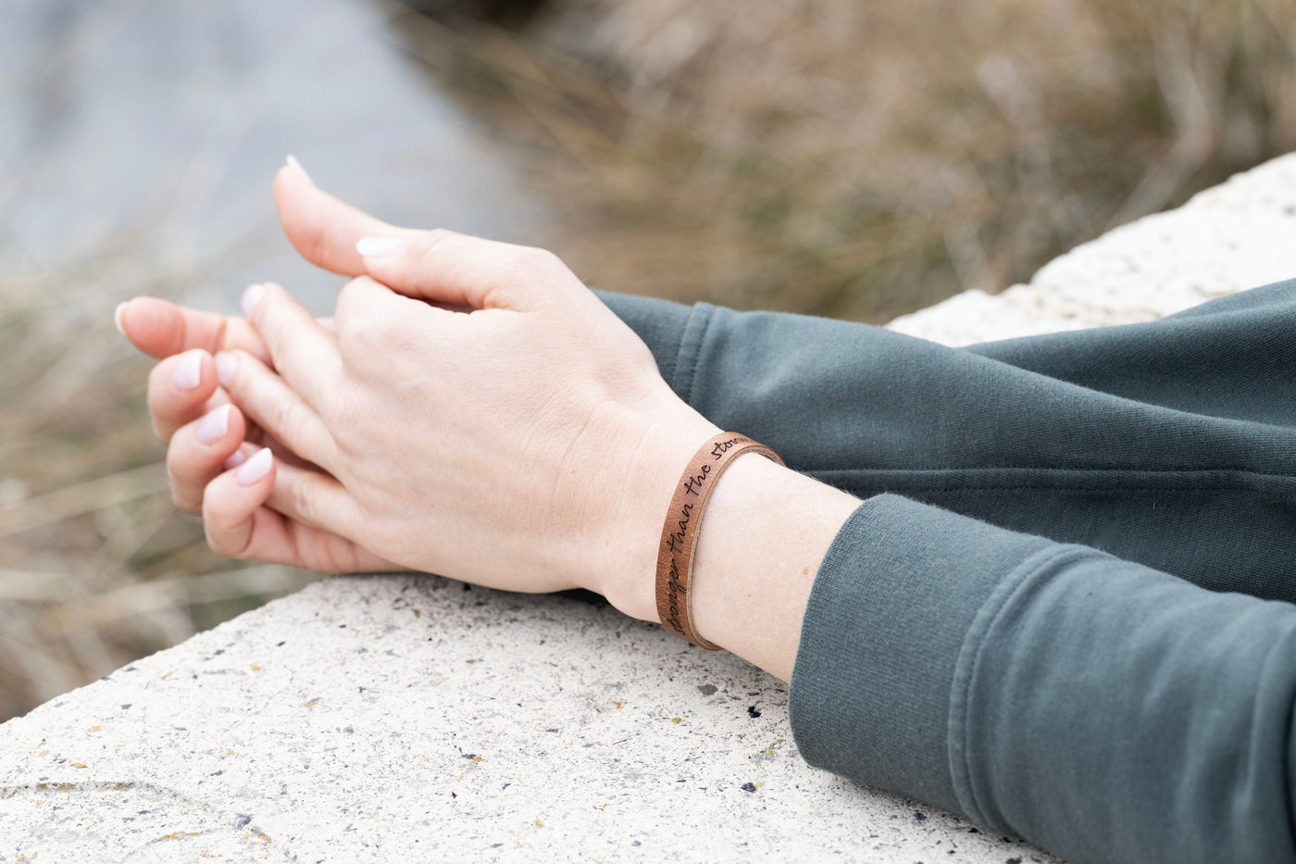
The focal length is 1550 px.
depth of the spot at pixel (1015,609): 411 mm
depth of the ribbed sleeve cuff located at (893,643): 424 mm
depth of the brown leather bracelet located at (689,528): 470 mm
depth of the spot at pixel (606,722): 484 mm
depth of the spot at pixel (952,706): 411 mm
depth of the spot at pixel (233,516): 560 mm
